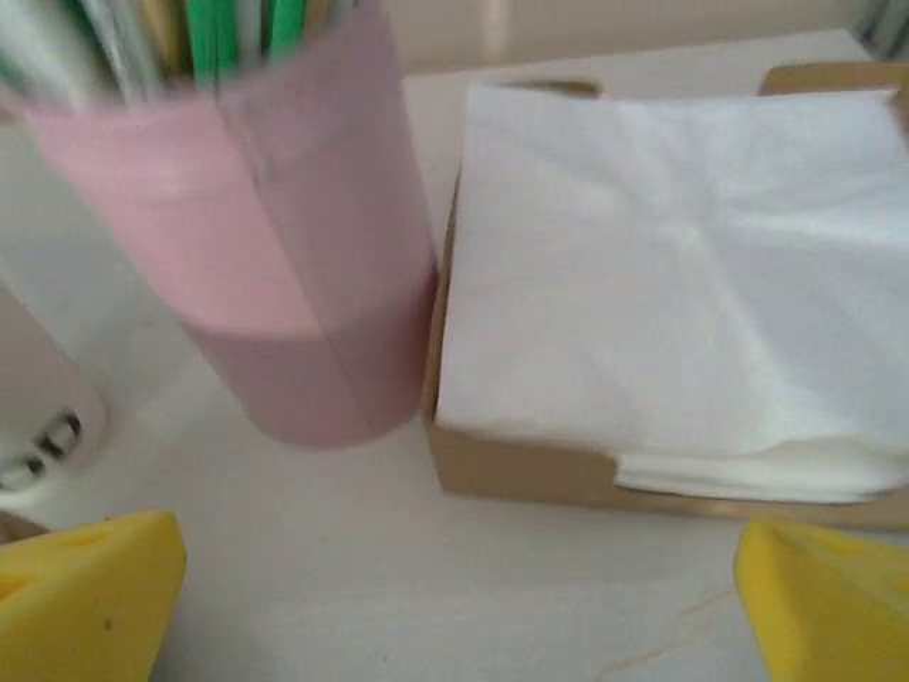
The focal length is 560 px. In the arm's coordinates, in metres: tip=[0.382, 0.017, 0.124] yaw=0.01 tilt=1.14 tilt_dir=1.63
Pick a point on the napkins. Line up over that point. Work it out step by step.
Napkins: pixel (682, 256)
Going straight down, the gripper lands at: (493, 657)
Gap right in the image: about 0.082 m
Gap up in the image: about 0.133 m
Image right, in the arm's axes = (cos(yaw), sin(yaw)) = (cos(0.01), sin(0.01)) = (1.000, 0.010)
Image up, in the arm's axes = (-sin(yaw), cos(yaw)) = (-0.010, 1.000)
Move = gap right * image right + gap up * image up = 0.082 * (1.000, 0.010) + 0.133 * (-0.010, 1.000) = (0.081, 0.134) m
New position = tip + move = (0.382, 0.017) + (0.081, 0.134) = (0.463, 0.151) m
Distance to move = sqrt(0.081^2 + 0.134^2) = 0.157 m
Lined up before moving (within 0.02 m)? 0.157 >= 0.02, so no
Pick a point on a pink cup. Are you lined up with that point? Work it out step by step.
Pink cup: pixel (306, 270)
Going straight down, the gripper lands at: (493, 657)
Gap right in the image: about -0.045 m
Gap up in the image: about 0.081 m
Image right, in the arm's axes = (cos(yaw), sin(yaw)) = (cos(0.01), sin(0.01)) = (1.000, 0.010)
Image up, in the arm's axes = (-sin(yaw), cos(yaw)) = (-0.010, 1.000)
Move = gap right * image right + gap up * image up = -0.045 * (1.000, 0.010) + 0.081 * (-0.010, 1.000) = (-0.046, 0.081) m
New position = tip + move = (0.382, 0.017) + (-0.046, 0.081) = (0.336, 0.098) m
Distance to move = sqrt((-0.046)^2 + 0.081^2) = 0.093 m
Lined up (within 0.02 m)? 0.093 >= 0.02, so no
